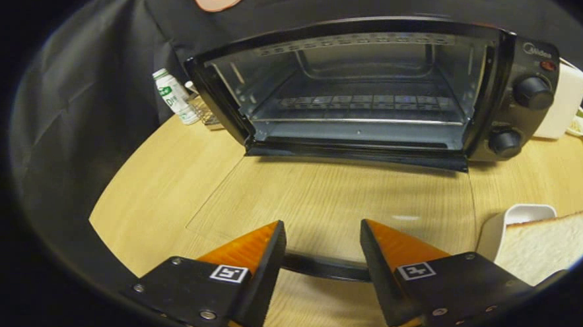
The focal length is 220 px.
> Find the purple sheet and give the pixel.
I don't see a purple sheet.
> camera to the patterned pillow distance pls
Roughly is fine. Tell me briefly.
The camera can't see the patterned pillow from here.
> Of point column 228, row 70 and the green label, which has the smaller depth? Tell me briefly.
The closer one is point column 228, row 70.
